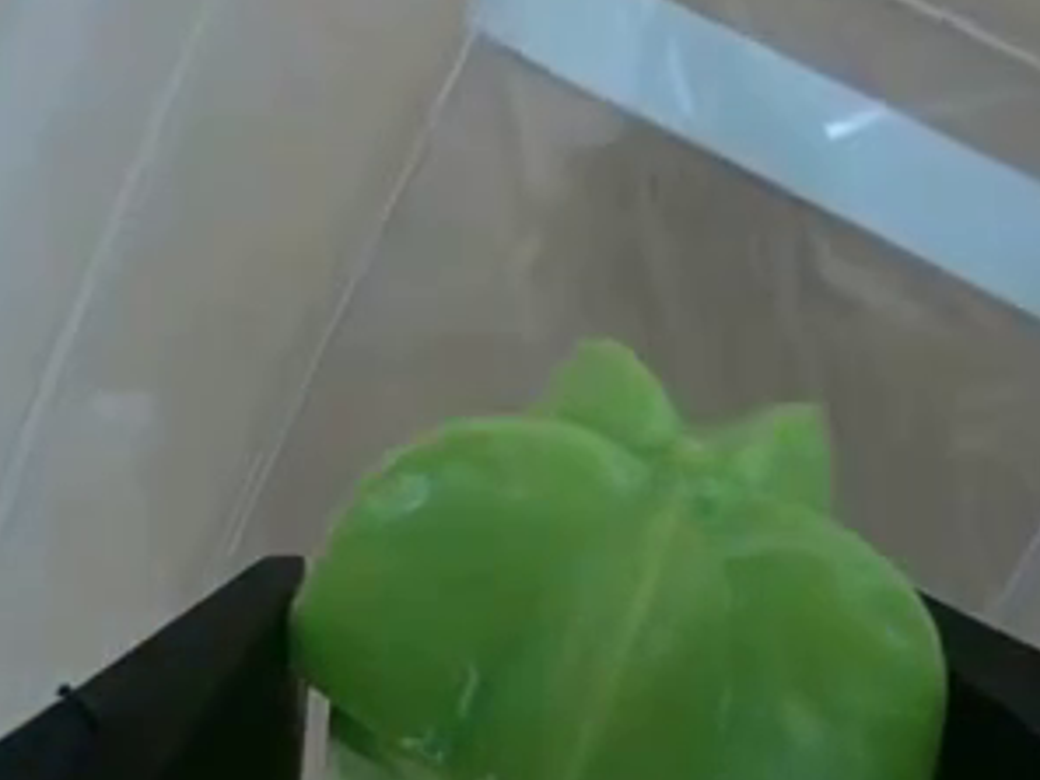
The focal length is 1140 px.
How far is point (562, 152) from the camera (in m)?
0.13
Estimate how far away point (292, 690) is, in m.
0.09
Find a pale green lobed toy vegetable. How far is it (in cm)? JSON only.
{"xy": [621, 659], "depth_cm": 7.7}
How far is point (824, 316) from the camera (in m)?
0.12
